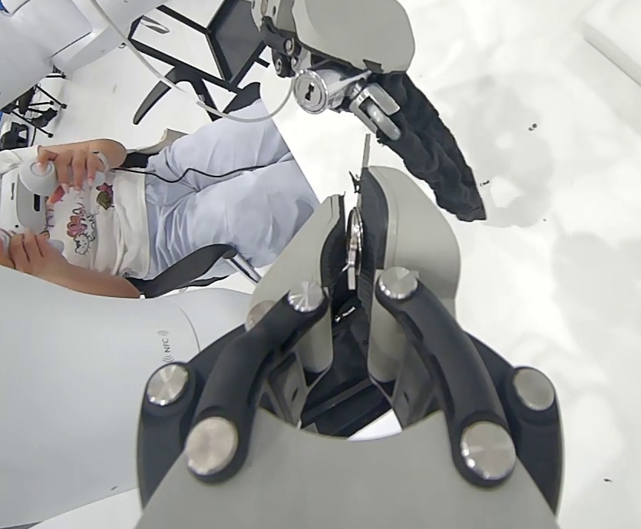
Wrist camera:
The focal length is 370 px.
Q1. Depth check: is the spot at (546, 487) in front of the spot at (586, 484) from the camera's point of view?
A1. Yep

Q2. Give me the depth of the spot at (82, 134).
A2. Approx. 3.360m

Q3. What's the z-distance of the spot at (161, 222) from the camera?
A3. Approx. 0.876m

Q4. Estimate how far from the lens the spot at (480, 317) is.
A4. Approx. 0.415m

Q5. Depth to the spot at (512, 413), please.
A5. Approx. 0.069m

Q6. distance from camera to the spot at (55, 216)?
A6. Approx. 0.804m

